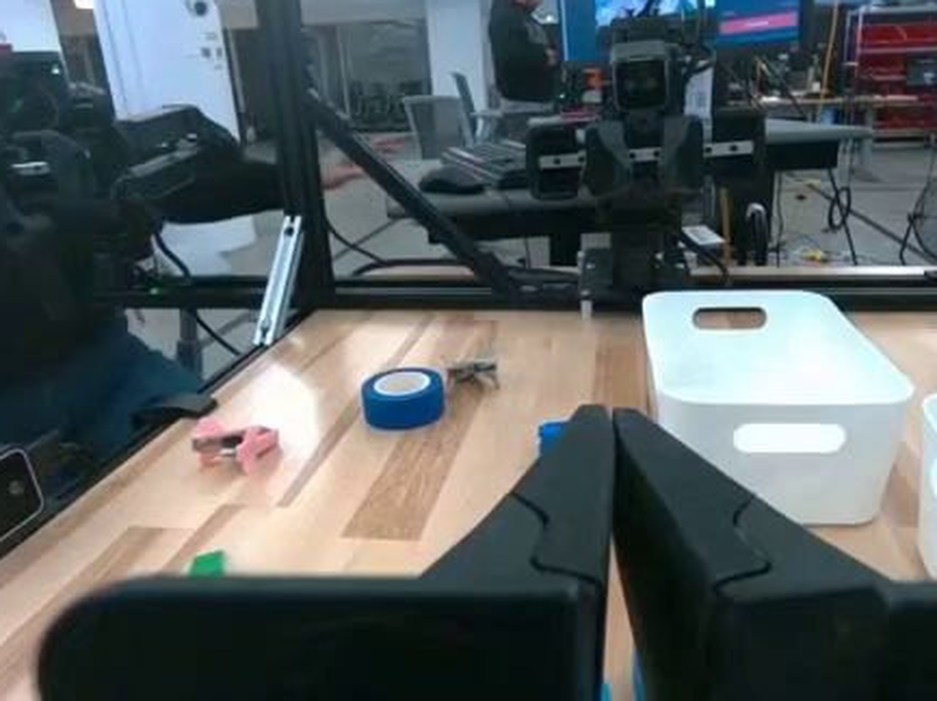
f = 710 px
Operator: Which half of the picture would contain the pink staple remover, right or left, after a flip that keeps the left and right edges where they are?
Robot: left
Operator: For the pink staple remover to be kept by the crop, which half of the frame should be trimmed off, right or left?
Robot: right
